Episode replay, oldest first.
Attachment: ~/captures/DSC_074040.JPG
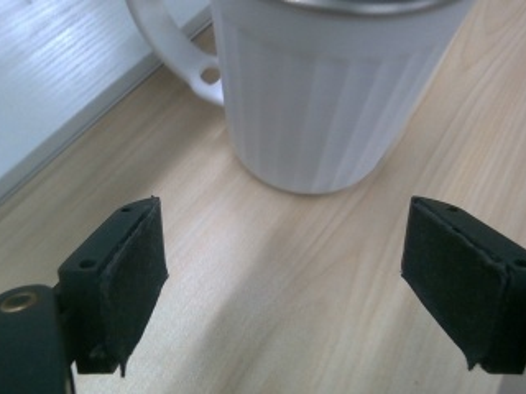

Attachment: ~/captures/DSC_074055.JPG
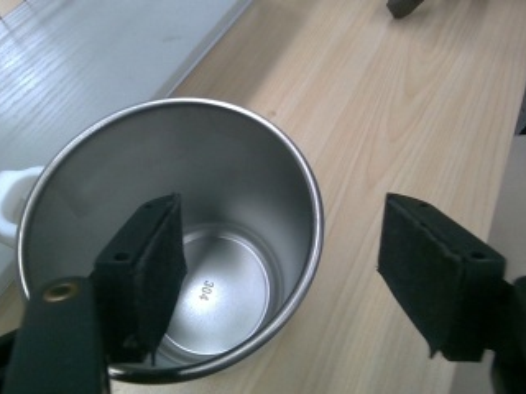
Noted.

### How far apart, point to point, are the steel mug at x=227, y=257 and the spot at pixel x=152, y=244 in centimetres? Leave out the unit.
11.8

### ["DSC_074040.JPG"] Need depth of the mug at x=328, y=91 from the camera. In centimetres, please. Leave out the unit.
10.9

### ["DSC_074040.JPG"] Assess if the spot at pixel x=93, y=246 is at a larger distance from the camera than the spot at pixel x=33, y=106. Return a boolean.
False

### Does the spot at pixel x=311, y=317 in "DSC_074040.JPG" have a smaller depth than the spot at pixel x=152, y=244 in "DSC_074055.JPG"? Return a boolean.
False

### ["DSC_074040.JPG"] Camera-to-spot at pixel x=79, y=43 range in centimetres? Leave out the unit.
20.3

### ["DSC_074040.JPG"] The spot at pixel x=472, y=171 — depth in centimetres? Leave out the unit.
18.7

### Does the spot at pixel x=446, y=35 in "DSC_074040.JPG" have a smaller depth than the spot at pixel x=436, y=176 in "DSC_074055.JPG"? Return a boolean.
True

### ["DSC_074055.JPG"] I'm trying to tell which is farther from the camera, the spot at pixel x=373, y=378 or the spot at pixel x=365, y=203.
spot at pixel x=365, y=203

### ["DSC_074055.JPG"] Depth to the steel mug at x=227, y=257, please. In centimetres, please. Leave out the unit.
19.3

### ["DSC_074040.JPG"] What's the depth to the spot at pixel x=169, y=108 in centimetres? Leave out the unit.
19.7

